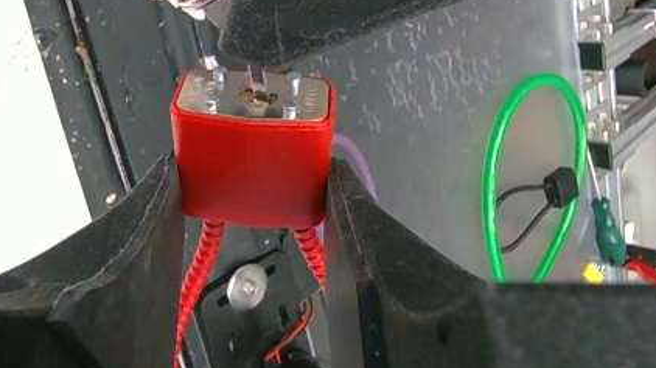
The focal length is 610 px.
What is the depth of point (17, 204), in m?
0.297
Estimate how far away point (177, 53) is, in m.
0.347
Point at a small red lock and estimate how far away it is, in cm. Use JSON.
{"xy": [252, 135], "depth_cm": 12.2}
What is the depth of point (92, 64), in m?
0.321
